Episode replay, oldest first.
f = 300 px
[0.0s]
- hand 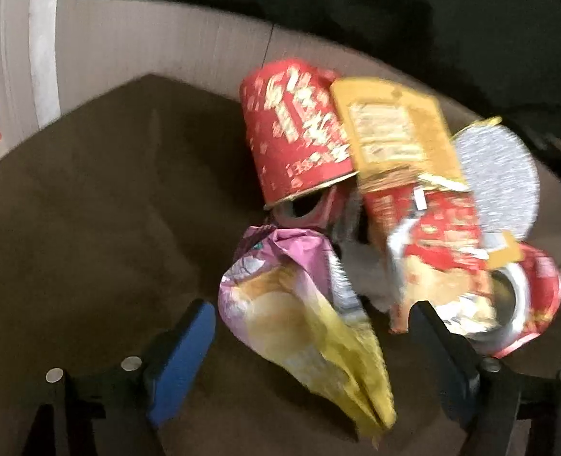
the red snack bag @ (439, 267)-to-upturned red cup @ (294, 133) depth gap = 3.1 cm
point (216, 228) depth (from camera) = 18.8 cm
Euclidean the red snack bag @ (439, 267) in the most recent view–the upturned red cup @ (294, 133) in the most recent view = 10.5 cm
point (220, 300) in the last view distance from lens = 14.2 cm
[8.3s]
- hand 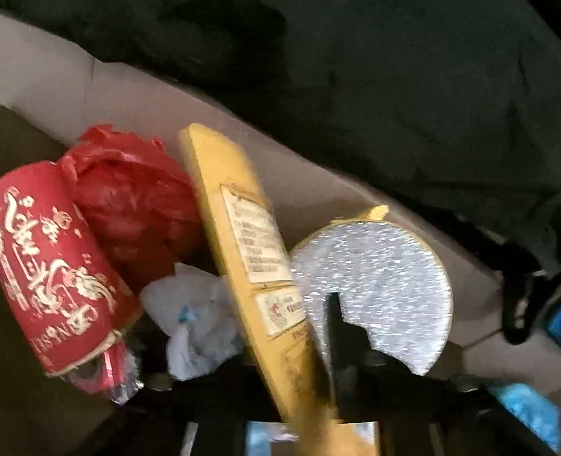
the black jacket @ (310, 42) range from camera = 11.2 cm
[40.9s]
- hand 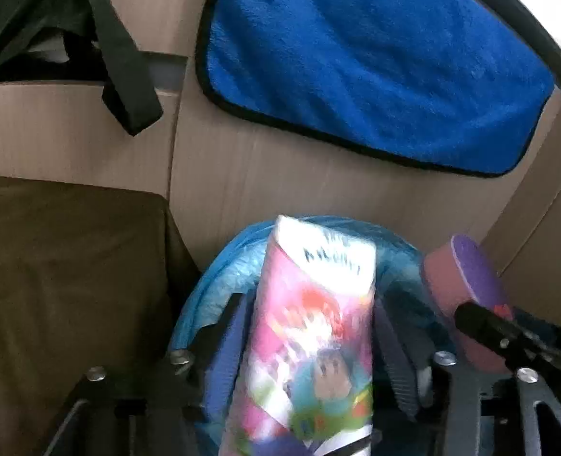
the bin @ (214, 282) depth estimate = 19.1 cm
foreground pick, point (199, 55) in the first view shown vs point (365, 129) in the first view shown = point (365, 129) in the first view shown
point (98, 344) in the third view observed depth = 13.6 cm
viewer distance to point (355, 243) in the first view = 16.8 cm
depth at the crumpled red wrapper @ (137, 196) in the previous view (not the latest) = 14.7 cm
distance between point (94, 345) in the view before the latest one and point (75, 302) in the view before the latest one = 1.8 cm
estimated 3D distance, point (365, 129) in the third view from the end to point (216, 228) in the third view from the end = 11.2 cm
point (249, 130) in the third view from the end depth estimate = 17.9 cm
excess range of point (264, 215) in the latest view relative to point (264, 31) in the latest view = 11.3 cm
